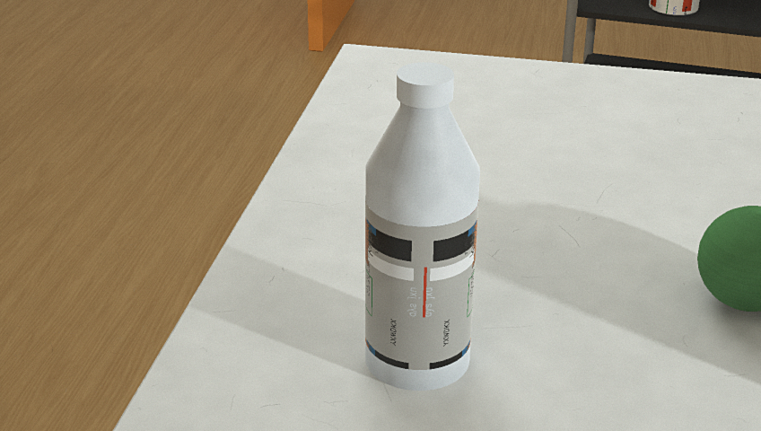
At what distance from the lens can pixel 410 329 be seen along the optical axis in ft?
2.22

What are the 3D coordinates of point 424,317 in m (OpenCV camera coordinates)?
(0.025, 0.057, 0.672)

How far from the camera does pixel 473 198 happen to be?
65.2cm

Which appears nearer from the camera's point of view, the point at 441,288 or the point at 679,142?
the point at 441,288

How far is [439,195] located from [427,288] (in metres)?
0.06

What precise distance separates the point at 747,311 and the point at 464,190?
23.2cm

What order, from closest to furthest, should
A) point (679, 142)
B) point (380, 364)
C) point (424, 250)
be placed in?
1. point (424, 250)
2. point (380, 364)
3. point (679, 142)

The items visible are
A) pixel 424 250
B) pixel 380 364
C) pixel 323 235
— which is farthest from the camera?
pixel 323 235

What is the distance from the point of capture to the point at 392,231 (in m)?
0.65

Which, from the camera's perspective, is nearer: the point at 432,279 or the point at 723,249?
the point at 432,279

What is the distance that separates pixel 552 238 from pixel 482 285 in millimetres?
81

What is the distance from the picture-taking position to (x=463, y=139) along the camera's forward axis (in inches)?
25.49

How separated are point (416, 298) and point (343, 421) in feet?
0.27

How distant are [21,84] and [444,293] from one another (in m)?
2.49

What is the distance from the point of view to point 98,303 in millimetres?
2146

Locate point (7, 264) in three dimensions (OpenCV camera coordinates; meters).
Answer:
(-0.696, 0.091, 2.253)

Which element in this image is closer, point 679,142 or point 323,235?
point 323,235

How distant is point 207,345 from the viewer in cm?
73.5

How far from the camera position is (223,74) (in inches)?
118.59

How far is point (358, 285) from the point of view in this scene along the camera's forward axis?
793mm

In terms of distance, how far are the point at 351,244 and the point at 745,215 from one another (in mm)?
262

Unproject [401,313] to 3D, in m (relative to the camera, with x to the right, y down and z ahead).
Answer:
(0.012, 0.055, 0.673)

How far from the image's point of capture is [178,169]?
8.470 ft
